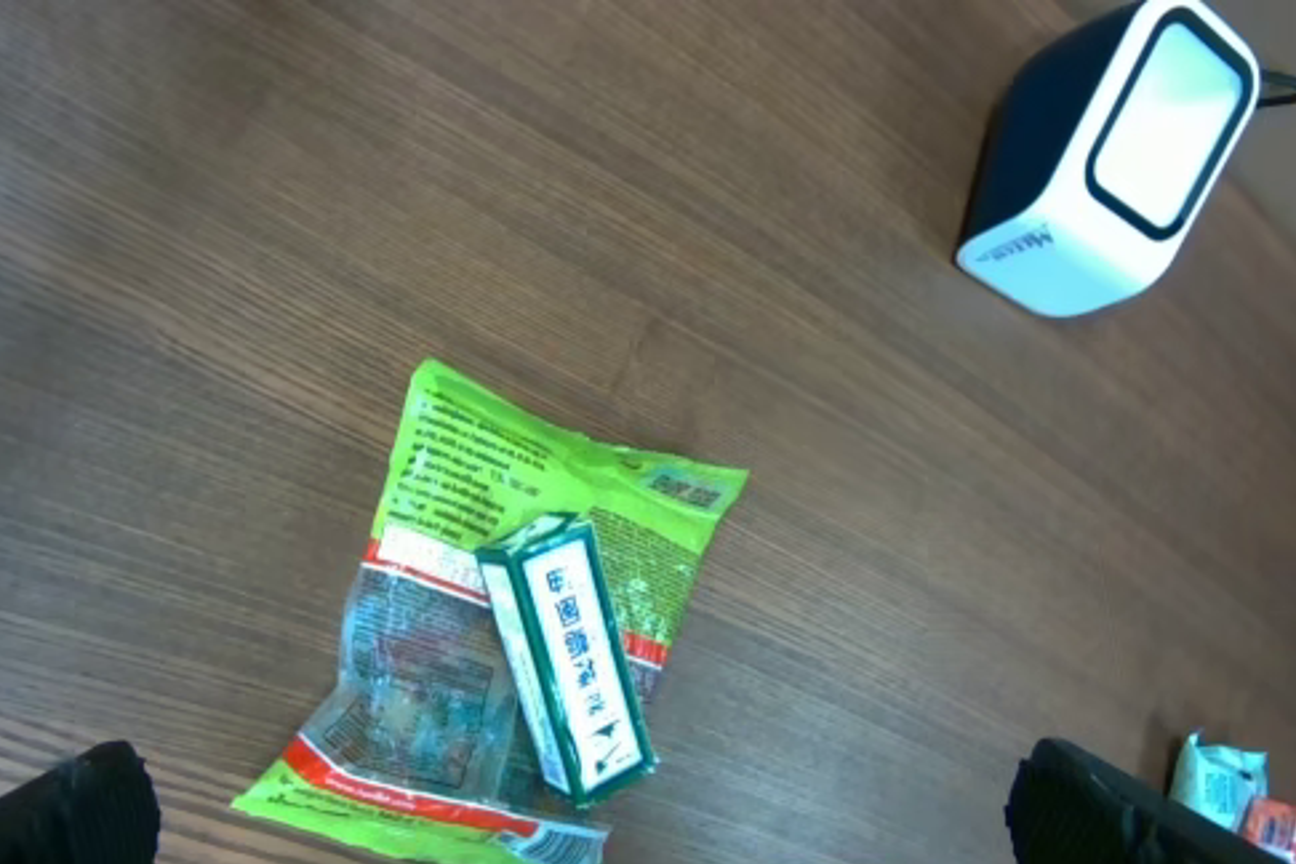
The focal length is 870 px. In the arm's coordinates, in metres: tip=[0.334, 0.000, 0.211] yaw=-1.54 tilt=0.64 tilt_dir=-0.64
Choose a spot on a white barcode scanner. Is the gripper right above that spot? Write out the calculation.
White barcode scanner: at (1129, 105)
Where the gripper would land: (313, 596)
Offset right in the picture: about 0.325 m
Offset up in the picture: about 0.208 m
Picture right, in the arm's axes = (cos(yaw), sin(yaw)) = (cos(-1.54), sin(-1.54)) = (0.031, -1.000)
Picture up, in the arm's axes = (-sin(yaw), cos(yaw)) = (1.000, 0.031)
Move = offset right * picture right + offset up * picture up = 0.325 * (0.031, -1.000) + 0.208 * (1.000, 0.031) = (0.218, -0.319) m
Target = tip + move = (0.334, 0.000) + (0.218, -0.319) = (0.552, -0.319) m
Length of the move = sqrt(0.218^2 + (-0.319)^2) = 0.386 m
Lined up (within 0.02 m)? 0.386 >= 0.02, so no
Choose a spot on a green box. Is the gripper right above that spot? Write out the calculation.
Green box: at (542, 569)
Where the gripper would land: (313, 596)
Offset right in the picture: about 0.065 m
Offset up in the picture: about 0.011 m
Picture right, in the arm's axes = (cos(yaw), sin(yaw)) = (cos(-1.54), sin(-1.54)) = (0.031, -1.000)
Picture up, in the arm's axes = (-sin(yaw), cos(yaw)) = (1.000, 0.031)
Move = offset right * picture right + offset up * picture up = 0.065 * (0.031, -1.000) + 0.011 * (1.000, 0.031) = (0.013, -0.065) m
Target = tip + move = (0.334, 0.000) + (0.013, -0.065) = (0.347, -0.065) m
Length of the move = sqrt(0.013^2 + (-0.065)^2) = 0.066 m
Lined up (within 0.02 m)? 0.066 >= 0.02, so no
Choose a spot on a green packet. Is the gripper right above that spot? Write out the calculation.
Green packet: at (406, 774)
Where the gripper would land: (313, 596)
Offset right in the picture: about 0.025 m
Offset up in the picture: about -0.056 m
Picture right, in the arm's axes = (cos(yaw), sin(yaw)) = (cos(-1.54), sin(-1.54)) = (0.031, -1.000)
Picture up, in the arm's axes = (-sin(yaw), cos(yaw)) = (1.000, 0.031)
Move = offset right * picture right + offset up * picture up = 0.025 * (0.031, -1.000) + (-0.056) * (1.000, 0.031) = (-0.055, -0.027) m
Target = tip + move = (0.334, 0.000) + (-0.055, -0.027) = (0.279, -0.027) m
Length of the move = sqrt((-0.055)^2 + (-0.027)^2) = 0.061 m
Lined up (within 0.02 m)? 0.061 >= 0.02, so no
